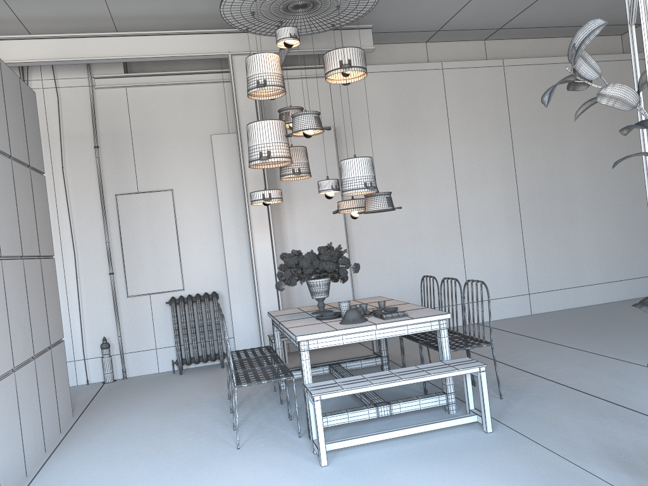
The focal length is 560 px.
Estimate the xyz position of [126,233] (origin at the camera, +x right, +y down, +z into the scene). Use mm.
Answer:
(-2537, -126, 7222)

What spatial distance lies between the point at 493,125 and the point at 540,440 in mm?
5702

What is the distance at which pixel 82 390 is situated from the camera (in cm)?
674

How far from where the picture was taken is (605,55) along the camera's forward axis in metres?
8.82

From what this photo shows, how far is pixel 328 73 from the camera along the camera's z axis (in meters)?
5.22

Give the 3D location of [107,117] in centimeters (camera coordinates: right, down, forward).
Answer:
(-278, -161, 721)

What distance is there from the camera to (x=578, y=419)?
3978mm

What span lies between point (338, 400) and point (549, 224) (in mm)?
5053

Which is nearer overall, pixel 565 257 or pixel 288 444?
pixel 288 444

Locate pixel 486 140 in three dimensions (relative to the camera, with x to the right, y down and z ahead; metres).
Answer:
(2.42, -1.52, 8.35)

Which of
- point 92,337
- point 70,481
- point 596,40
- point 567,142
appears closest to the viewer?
point 70,481

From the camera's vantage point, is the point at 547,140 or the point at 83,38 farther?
the point at 547,140

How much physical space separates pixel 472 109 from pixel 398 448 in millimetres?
5868

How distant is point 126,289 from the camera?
7191 mm

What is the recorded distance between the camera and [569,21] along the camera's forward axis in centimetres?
844

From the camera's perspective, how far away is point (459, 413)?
4.40 meters

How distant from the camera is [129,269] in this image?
7.22 metres

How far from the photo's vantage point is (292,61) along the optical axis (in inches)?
323

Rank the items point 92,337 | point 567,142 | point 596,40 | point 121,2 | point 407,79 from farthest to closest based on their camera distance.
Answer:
point 596,40 > point 567,142 > point 407,79 > point 92,337 > point 121,2

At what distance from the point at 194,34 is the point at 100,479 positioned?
512 centimetres

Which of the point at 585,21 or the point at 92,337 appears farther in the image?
the point at 585,21

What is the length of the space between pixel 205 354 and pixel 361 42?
4.48 meters

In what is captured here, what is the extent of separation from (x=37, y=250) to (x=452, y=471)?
3.92 meters
